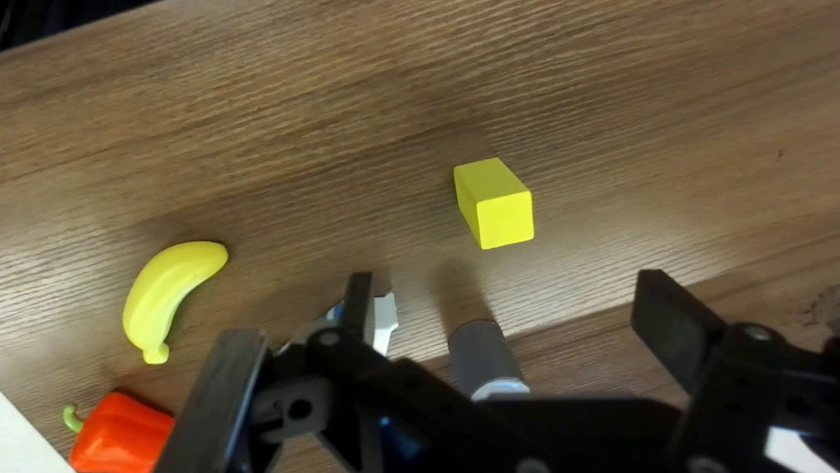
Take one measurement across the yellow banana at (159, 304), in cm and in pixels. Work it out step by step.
Actual size ~ 7.9 cm
Edges: (135, 346), (198, 241)
Apparent size = sqrt((198 - 135)**2 + (346 - 241)**2) = 122 px
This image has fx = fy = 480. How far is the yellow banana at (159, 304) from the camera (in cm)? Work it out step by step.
Distance from the camera = focal length * actual size / apparent size = 480 * 7.9 / 122 = 31.1 cm
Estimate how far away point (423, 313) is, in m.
0.344
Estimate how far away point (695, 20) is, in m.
0.275
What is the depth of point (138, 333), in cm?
29.7
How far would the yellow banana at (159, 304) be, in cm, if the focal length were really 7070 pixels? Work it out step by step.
Distance from the camera = focal length * actual size / apparent size = 7070 * 7.9 / 122 = 457.8 cm
